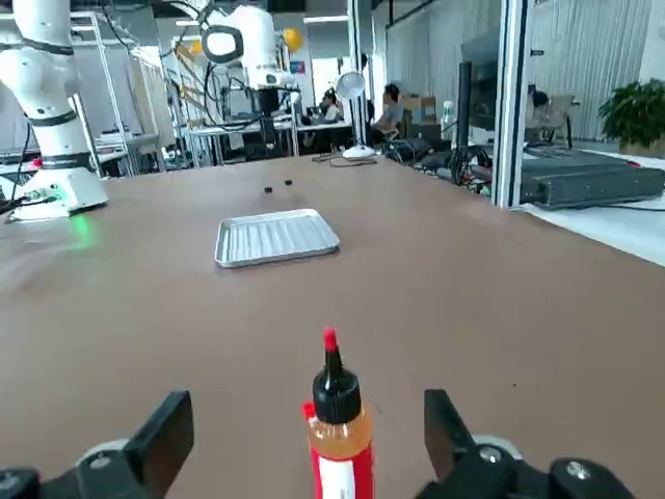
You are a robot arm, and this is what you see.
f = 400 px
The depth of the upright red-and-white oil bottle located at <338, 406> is 18.4 centimetres.
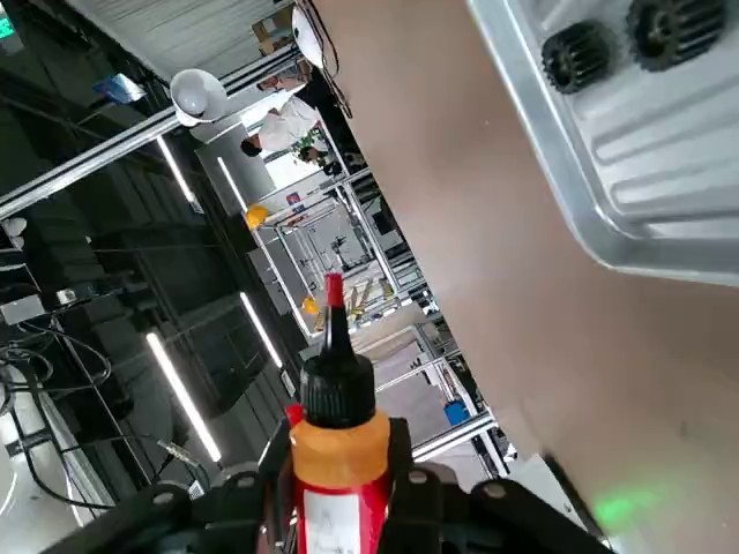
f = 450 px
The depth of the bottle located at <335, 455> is 12.2 centimetres.
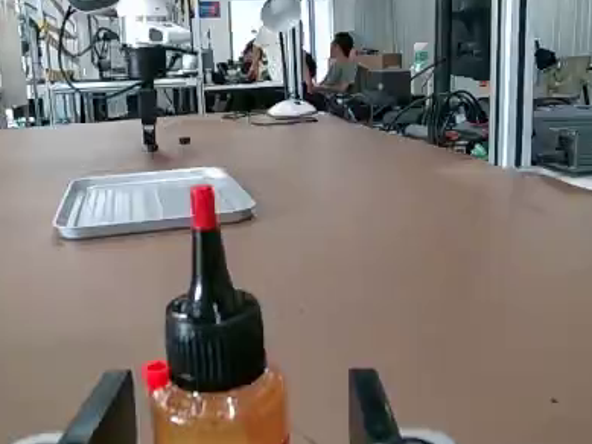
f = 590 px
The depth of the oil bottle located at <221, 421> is 13.0 centimetres.
